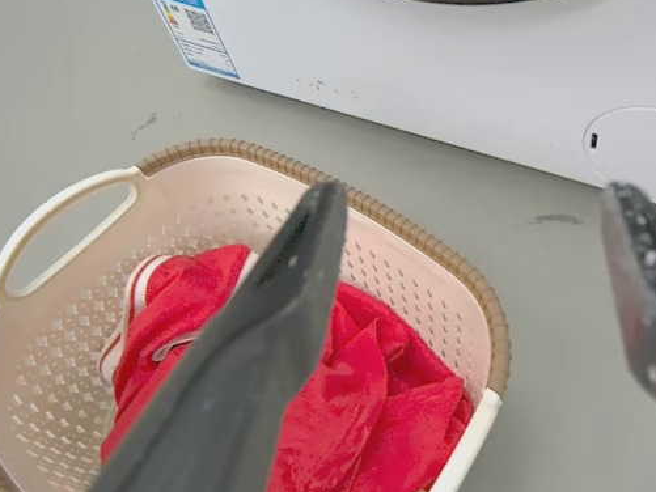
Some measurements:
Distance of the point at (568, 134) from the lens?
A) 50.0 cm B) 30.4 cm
A) 50.0 cm

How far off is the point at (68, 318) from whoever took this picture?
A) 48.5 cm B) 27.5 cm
A) 48.5 cm

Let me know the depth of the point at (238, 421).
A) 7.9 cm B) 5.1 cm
A) 7.9 cm

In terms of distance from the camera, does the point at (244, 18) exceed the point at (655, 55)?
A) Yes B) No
A) Yes

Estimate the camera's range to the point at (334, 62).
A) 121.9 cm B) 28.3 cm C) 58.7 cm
C) 58.7 cm

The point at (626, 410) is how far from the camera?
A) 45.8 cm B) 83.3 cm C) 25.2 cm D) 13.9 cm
A) 45.8 cm

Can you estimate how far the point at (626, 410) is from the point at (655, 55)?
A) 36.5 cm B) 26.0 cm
B) 26.0 cm

